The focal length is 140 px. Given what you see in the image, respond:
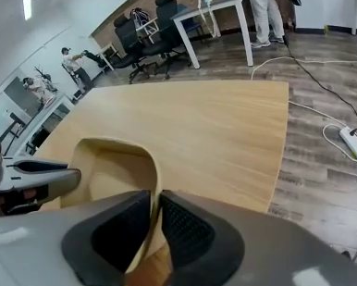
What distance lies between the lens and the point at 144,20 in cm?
212.1

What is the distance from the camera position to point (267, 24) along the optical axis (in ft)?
3.712

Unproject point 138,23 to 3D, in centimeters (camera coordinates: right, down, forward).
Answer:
(-74.2, -237.7, 209.8)

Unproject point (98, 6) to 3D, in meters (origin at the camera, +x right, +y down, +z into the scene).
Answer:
(-1.818, -3.240, 2.013)

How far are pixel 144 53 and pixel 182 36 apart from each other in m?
0.682

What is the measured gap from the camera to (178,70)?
1819mm

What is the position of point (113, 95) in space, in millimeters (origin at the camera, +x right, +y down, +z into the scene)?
(-211, -151, 402)

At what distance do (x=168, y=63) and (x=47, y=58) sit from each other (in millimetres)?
3983

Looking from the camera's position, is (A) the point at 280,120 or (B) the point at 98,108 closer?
(A) the point at 280,120

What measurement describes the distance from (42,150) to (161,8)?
2.265 metres

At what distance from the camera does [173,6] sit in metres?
1.337

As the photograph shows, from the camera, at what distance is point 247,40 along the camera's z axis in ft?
3.561

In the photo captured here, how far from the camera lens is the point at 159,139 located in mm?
218

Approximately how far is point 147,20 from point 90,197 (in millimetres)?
3288

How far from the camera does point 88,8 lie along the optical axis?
2119mm

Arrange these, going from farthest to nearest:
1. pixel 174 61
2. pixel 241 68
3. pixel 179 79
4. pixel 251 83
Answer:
pixel 174 61 > pixel 179 79 > pixel 241 68 > pixel 251 83

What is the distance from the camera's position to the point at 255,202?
127 mm

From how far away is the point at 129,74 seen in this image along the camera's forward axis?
267.2 cm

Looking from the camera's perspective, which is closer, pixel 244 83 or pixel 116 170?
pixel 116 170

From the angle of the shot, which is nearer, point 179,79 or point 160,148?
point 160,148

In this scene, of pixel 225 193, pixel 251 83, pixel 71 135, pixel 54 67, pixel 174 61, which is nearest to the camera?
pixel 225 193

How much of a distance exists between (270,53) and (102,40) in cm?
443.4

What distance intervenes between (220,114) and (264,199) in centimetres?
12.3
